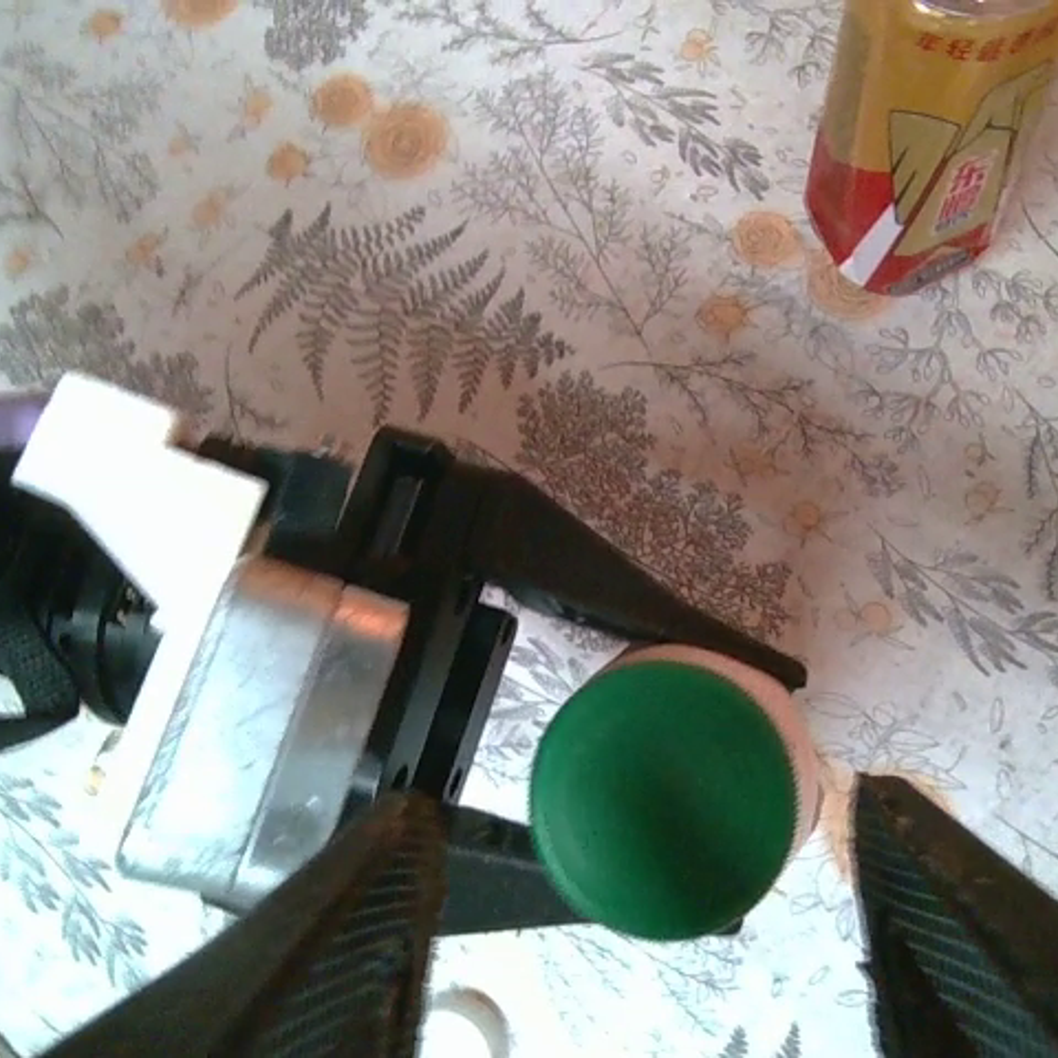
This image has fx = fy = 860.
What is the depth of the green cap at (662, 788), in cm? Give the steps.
Actual size ≈ 3.9 cm
Edge pixels: (662, 660), (662, 940)
Size in pixels = 940 - 660 = 280 px
Depth = focal length × actual size / size in pixels = 860 × 3.9 / 280 = 12.0 cm
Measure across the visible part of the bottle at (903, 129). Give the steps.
Actual size ≈ 6.6 cm
Edge pixels: (824, 112), (1019, 156)
Size in pixels = √((1019 - 824)² + (156 - 112)²) = 200 px
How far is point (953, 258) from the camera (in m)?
0.34
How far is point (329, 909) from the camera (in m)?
0.07
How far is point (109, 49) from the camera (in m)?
0.43
